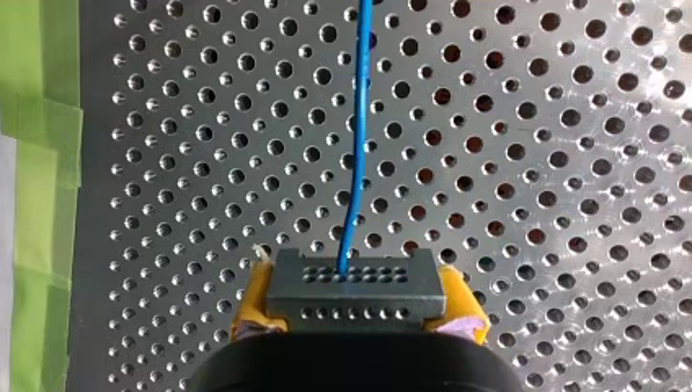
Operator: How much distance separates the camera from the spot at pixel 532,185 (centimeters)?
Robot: 24.4 cm
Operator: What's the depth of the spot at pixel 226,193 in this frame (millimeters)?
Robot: 273 mm
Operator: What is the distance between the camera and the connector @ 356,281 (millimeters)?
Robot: 118 mm
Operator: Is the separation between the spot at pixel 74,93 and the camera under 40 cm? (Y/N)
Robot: Y
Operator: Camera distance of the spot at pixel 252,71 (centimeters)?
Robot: 25.2 cm
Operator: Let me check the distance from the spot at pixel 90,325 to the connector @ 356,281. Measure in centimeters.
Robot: 26.1 cm
